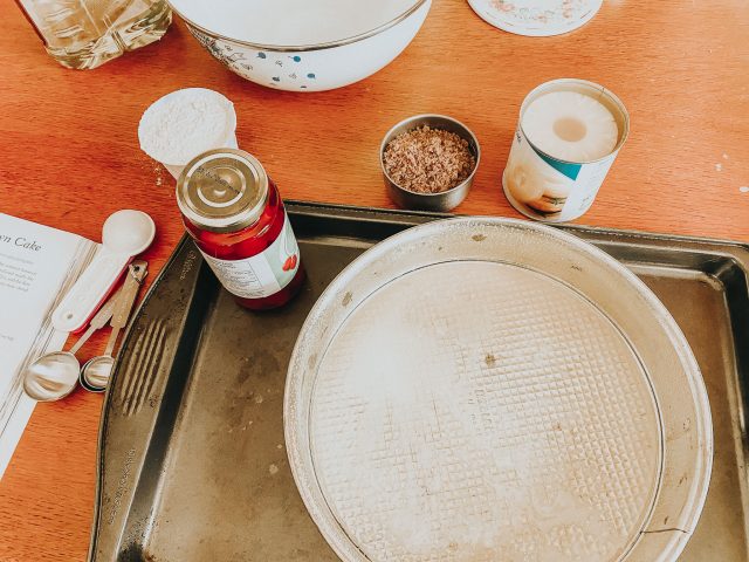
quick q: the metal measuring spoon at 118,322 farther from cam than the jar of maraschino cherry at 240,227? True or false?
True.
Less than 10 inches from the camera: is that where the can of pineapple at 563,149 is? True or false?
False.
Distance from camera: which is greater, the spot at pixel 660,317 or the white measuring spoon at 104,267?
The white measuring spoon at 104,267.
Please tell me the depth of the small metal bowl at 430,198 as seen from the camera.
~23.6 inches.
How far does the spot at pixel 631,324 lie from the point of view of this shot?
~21.9 inches.
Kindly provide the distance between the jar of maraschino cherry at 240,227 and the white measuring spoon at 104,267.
~6.8 inches.
